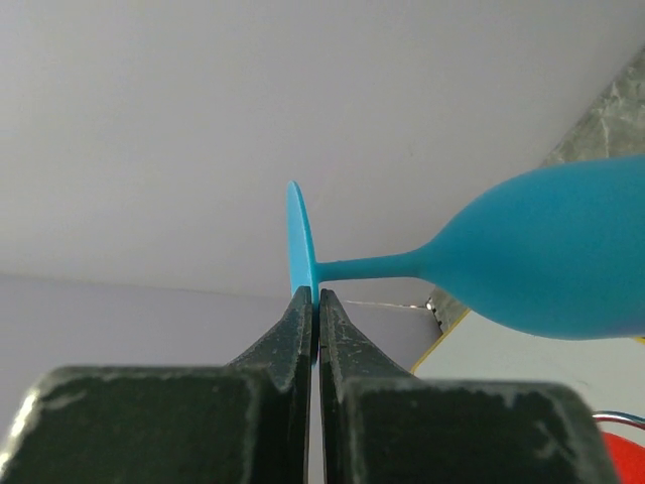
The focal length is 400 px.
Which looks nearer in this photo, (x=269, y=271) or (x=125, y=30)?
(x=125, y=30)

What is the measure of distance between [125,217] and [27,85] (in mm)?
186

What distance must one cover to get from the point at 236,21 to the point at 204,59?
52 mm

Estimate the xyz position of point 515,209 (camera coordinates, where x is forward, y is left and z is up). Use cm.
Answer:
(15.9, -7.8, 1.4)

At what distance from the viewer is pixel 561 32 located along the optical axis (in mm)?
453

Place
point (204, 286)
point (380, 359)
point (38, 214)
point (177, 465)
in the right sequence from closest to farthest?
point (177, 465) → point (380, 359) → point (38, 214) → point (204, 286)

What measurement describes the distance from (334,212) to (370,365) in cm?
51.9

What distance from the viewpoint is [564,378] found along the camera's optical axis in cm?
43.7

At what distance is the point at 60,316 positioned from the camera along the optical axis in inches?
21.38

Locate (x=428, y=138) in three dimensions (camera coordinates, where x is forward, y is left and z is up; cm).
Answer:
(52.7, -14.3, 14.2)

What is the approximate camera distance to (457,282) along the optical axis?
0.165 m

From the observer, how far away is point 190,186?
51.5 cm

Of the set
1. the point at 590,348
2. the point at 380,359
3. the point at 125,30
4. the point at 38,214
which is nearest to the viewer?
the point at 380,359

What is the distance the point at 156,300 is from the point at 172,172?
21.9 centimetres

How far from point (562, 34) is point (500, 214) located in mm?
429

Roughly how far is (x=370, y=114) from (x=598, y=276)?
0.385 metres

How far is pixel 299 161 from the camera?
0.517 metres

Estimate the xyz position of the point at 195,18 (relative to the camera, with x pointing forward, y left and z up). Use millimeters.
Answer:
(384, 124, 222)

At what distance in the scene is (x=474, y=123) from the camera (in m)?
0.521

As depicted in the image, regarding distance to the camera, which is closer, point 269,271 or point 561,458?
point 561,458

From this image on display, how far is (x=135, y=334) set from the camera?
1.830ft

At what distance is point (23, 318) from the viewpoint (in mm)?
527

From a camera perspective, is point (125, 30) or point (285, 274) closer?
point (125, 30)
